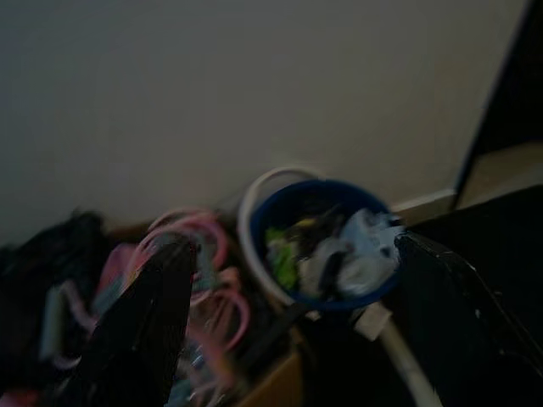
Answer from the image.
Seen from the camera, the surface at [361, 248] lies at a depth of 68.9 centimeters.
Seen from the camera, the surface at [108, 225] lies at a depth of 69.9 centimeters.
Seen from the camera, the surface at [109, 221] lies at a depth of 69.5 centimeters.
Seen from the camera, the surface at [299, 295] lies at a depth of 61.4 centimeters.
Seen from the camera, the surface at [193, 382] lies at a depth of 49.3 centimeters.
Seen from the camera, the surface at [273, 309] lies at a depth of 58.6 centimeters.
